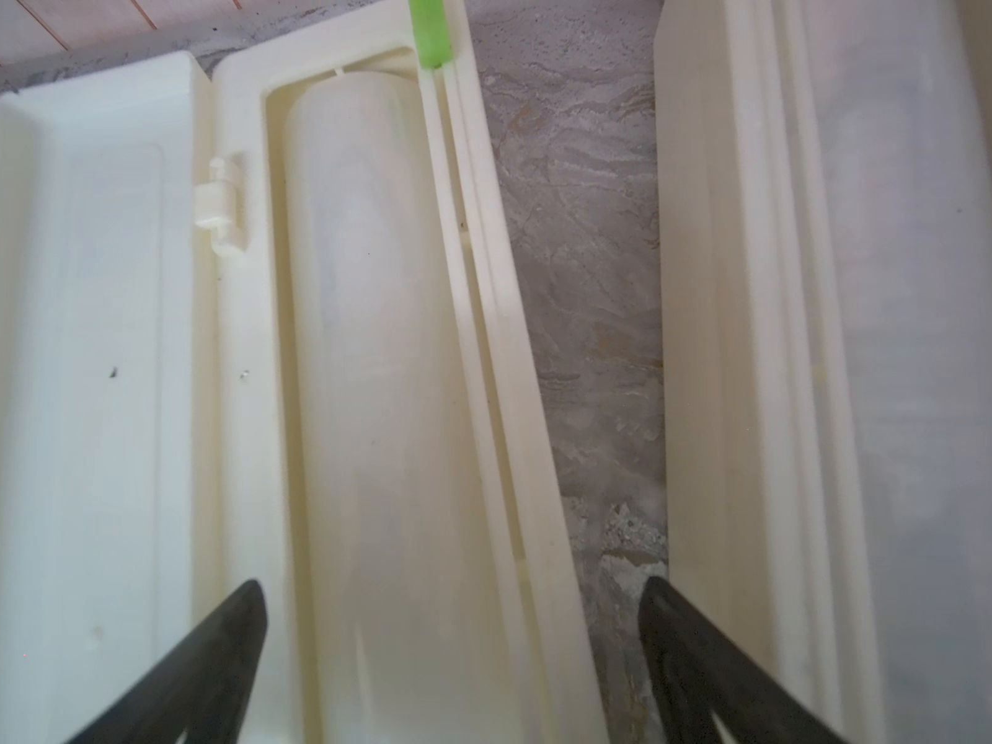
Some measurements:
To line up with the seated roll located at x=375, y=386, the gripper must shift left.
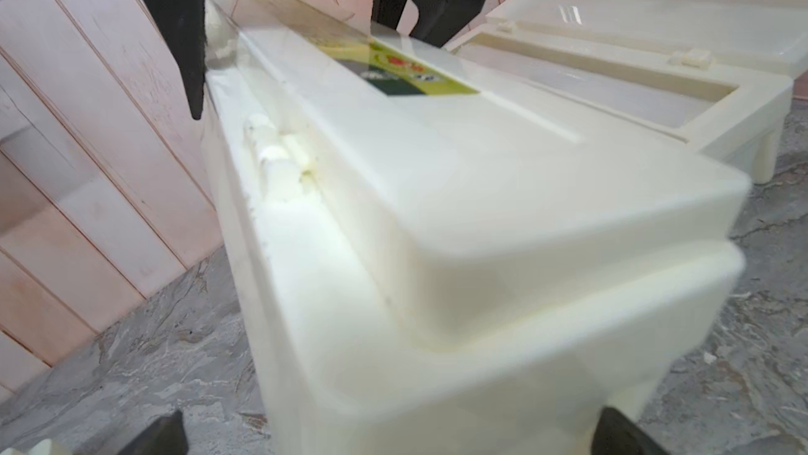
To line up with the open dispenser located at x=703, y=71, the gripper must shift right.
